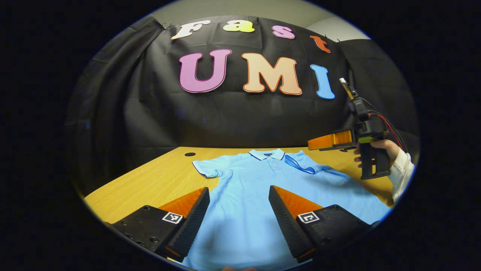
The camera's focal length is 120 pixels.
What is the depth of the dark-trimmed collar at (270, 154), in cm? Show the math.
True size ~ 15.2 cm
Opposite edges: (250, 154), (284, 154)
Size in pixels = 284 - 250 = 34 px
Distance = focal length * true size / size in pixels = 120 * 15.2 / 34 = 53.6 cm
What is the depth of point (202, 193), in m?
0.12
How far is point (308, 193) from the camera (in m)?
0.23
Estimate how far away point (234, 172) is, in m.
0.37
